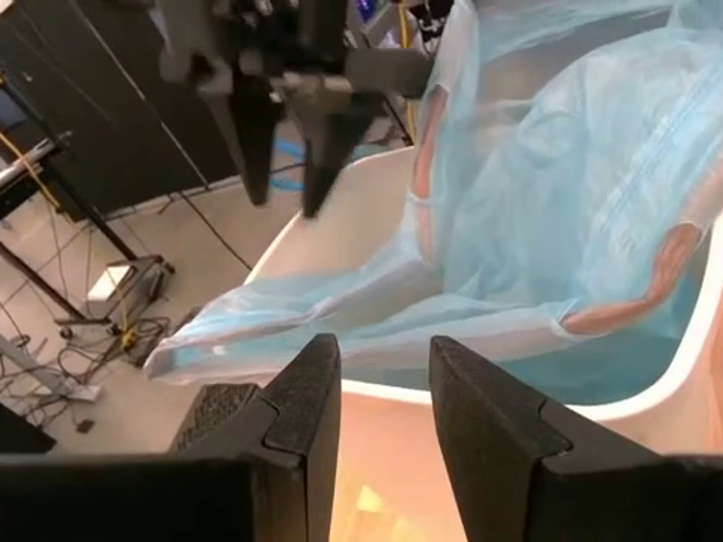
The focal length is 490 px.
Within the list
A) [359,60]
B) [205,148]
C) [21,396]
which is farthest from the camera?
[205,148]

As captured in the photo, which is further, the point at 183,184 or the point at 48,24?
the point at 183,184

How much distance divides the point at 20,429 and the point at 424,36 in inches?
90.03

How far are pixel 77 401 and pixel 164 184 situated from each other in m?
1.875

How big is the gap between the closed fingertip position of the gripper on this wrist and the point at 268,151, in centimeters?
24.5

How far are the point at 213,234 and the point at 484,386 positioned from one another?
332.1 centimetres

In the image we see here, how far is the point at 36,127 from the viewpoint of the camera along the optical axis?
2440mm

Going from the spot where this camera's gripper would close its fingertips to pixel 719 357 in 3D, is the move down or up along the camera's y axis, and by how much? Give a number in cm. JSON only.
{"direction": "down", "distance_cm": 5.5}

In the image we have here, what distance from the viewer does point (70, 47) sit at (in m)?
3.088

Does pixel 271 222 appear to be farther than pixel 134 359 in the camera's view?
Yes

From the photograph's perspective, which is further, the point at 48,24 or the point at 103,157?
the point at 103,157

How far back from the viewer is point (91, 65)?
3.151 m

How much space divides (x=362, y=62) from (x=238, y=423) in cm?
21.7

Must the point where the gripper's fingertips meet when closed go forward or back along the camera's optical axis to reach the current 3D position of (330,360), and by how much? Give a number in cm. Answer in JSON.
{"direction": "back", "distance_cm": 2.0}

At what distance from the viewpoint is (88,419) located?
2.252 m

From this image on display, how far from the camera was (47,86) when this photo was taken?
10.614 ft

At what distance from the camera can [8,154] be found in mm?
2394

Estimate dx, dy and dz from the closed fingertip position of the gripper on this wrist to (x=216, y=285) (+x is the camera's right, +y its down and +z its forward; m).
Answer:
(-0.816, 0.059, 2.574)

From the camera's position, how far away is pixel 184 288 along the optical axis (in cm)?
282.2

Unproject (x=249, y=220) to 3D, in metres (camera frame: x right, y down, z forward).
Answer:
(-0.725, -0.324, 3.123)

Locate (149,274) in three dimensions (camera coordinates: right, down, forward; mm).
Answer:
(-1314, 23, 2975)

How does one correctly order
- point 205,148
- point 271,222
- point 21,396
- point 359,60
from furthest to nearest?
point 205,148 > point 271,222 > point 21,396 > point 359,60

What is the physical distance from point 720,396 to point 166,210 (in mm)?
4066

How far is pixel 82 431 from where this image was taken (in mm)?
2196

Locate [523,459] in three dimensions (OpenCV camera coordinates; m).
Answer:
(0.021, 0.025, 0.064)

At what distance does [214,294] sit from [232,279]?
127mm

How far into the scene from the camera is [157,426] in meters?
1.998
